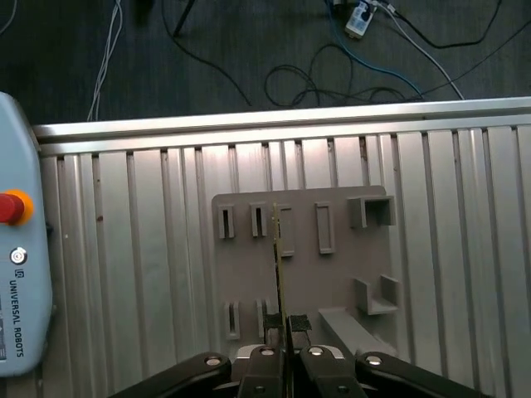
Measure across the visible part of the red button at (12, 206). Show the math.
Physical size ≈ 2.9 cm
Edges: (12, 195), (12, 223)
Size in the image = 223 - 195 = 28 px
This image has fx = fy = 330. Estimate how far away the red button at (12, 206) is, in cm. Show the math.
Depth = focal length × physical size / size in the image = 330 × 2.9 / 28 = 34.2 cm
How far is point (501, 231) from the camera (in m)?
0.41
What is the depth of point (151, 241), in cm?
38.2
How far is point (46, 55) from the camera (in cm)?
120.8
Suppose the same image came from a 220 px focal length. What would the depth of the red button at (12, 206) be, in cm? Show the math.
Depth = focal length × physical size / size in the image = 220 × 2.9 / 28 = 22.8 cm
